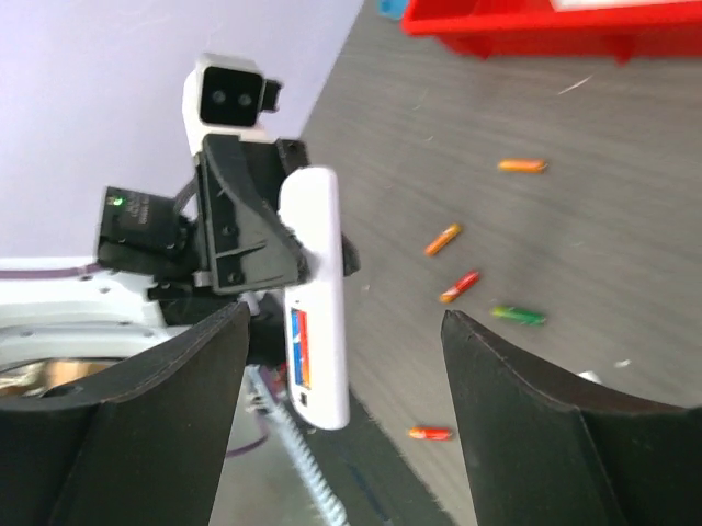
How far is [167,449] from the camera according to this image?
0.081 metres

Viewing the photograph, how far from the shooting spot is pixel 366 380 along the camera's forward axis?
1.552ft

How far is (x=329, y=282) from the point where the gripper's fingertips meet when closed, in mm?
68

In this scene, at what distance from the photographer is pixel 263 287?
233 millimetres

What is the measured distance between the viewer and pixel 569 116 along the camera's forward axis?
370 millimetres

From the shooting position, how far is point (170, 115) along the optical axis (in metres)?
0.656

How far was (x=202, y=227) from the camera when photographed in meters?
0.274

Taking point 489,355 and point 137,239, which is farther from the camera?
point 137,239

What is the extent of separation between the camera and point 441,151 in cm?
47.2

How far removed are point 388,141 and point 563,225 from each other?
0.258 m

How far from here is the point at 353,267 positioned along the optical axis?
222mm

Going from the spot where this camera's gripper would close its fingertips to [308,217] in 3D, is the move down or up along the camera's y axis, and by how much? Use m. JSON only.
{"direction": "up", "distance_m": 0.041}

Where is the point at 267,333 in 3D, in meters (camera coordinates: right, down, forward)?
(-0.110, 0.091, 0.551)

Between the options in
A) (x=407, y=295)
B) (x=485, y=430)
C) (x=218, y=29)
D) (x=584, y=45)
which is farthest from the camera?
(x=218, y=29)

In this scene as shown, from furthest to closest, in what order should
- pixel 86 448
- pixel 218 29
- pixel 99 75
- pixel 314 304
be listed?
pixel 218 29 → pixel 99 75 → pixel 314 304 → pixel 86 448

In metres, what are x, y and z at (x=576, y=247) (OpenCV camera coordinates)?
(0.178, -0.012, 0.340)

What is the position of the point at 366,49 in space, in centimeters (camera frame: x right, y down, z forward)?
(2.1, -31.2, 62.6)

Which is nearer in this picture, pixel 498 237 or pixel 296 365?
pixel 296 365

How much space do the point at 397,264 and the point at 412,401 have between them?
0.147m

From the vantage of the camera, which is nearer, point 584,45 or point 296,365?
point 296,365

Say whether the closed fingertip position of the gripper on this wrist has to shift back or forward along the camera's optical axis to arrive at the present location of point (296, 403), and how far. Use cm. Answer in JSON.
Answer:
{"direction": "forward", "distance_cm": 9.4}

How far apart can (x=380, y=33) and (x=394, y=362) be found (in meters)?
0.462

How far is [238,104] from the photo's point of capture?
28.9cm

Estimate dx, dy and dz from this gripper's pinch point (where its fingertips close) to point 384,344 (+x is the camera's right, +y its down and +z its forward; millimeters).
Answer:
(37, 71, 318)

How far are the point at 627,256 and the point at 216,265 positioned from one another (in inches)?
11.34

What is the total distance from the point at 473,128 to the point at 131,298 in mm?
367

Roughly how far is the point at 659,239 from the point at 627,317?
0.059 meters
